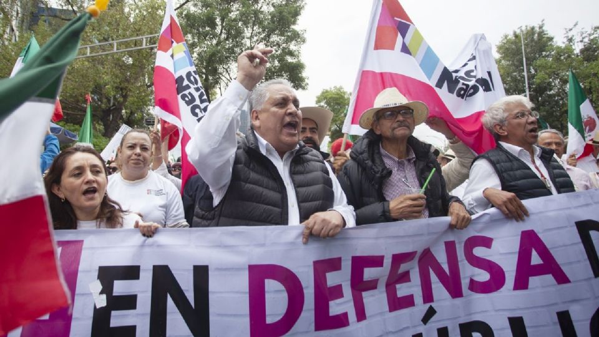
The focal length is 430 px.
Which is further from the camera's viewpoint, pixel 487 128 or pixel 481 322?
pixel 487 128

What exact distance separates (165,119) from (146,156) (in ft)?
3.59

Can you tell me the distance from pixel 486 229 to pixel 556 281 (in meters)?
0.46

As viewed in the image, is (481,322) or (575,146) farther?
(575,146)

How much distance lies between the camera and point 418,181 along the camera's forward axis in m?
2.80

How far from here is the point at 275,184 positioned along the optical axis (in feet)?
7.52

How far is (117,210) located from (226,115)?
0.98m

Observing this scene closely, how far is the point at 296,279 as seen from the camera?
2.18 m

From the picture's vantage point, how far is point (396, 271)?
239 cm

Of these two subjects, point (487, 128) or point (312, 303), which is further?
point (487, 128)

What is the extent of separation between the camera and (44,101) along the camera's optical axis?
1.32 m

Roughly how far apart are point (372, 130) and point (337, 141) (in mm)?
1764

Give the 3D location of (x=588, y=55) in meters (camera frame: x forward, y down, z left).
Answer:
(28.83, -7.55, -19.28)

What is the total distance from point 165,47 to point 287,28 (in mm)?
19157

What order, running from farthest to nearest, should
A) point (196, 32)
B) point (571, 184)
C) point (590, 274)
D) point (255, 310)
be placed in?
point (196, 32), point (571, 184), point (590, 274), point (255, 310)

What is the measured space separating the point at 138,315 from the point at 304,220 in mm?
930

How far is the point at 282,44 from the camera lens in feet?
76.5

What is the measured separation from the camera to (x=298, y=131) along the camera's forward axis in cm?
248

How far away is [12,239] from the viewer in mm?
1338

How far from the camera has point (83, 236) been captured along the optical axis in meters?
2.21

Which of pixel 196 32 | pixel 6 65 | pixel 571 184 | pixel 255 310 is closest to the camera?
pixel 255 310

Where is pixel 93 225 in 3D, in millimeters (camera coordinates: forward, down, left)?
(2418, 319, 1150)

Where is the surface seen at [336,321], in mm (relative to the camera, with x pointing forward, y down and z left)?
(2154, 760, -185)
